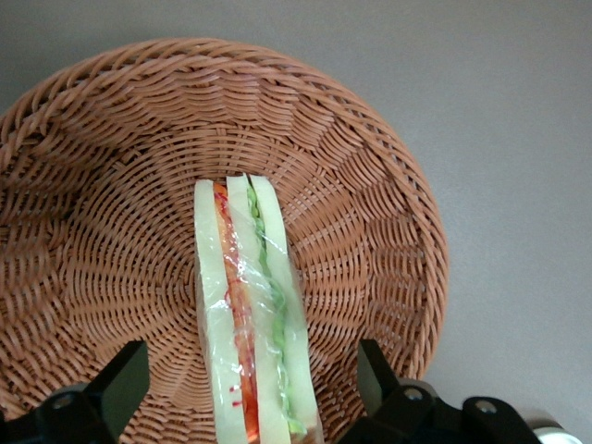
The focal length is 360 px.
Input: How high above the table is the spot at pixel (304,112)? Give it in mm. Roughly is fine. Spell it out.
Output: Forty millimetres
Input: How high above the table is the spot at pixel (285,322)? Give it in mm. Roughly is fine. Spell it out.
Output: Ninety-seven millimetres
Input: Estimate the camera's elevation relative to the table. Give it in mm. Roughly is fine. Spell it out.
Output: Two hundred fifty-four millimetres
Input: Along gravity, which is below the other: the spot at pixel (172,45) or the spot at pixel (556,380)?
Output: The spot at pixel (556,380)
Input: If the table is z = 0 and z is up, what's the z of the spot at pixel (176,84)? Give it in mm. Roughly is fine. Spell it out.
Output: Forty-two millimetres
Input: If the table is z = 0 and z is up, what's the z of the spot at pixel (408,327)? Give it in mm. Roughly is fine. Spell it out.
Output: Forty-five millimetres
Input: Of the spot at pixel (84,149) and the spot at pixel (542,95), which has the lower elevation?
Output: The spot at pixel (542,95)
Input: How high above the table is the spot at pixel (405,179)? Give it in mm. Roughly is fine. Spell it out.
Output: Fifty-three millimetres
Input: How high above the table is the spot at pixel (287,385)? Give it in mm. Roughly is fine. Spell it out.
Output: One hundred thirteen millimetres
